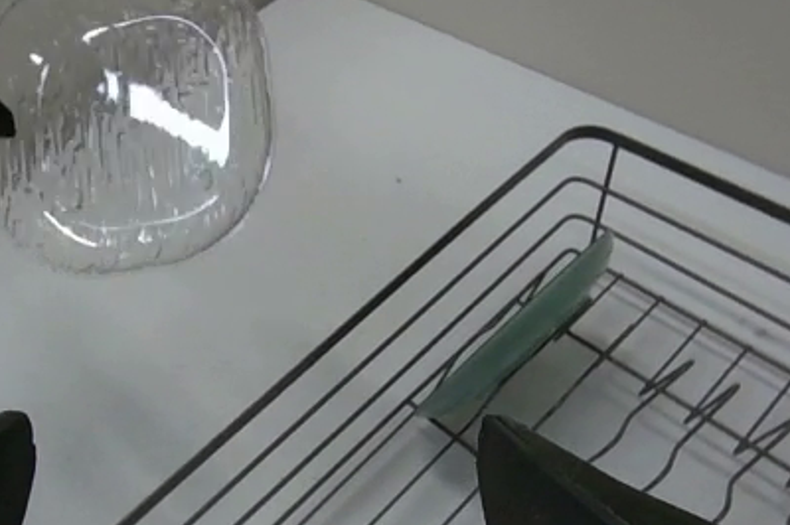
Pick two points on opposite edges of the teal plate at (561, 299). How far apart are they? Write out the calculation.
True size ≈ 13.3 cm
Opposite edges: (437, 417), (611, 250)
Size in the image = sqrt((611 - 437)^2 + (417 - 250)^2) = 241 px
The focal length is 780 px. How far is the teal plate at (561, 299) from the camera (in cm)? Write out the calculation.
Depth = focal length * true size / size in the image = 780 * 13.3 / 241 = 43.0 cm
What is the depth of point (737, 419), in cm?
47.6
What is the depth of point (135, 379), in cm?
56.1
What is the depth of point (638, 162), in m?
0.614
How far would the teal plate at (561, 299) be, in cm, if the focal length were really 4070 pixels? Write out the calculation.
Depth = focal length * true size / size in the image = 4070 * 13.3 / 241 = 224.6 cm
